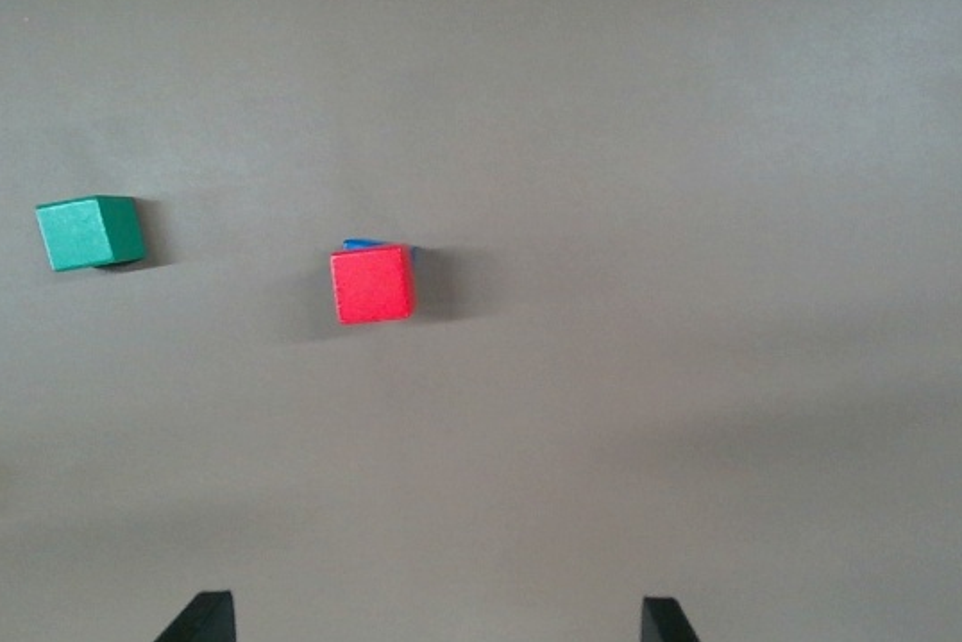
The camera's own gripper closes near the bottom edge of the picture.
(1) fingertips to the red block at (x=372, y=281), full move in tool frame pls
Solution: 0.068 metres left, 0.078 metres up, 0.327 metres forward.
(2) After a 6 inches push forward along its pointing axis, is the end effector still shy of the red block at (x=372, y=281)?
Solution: Yes.
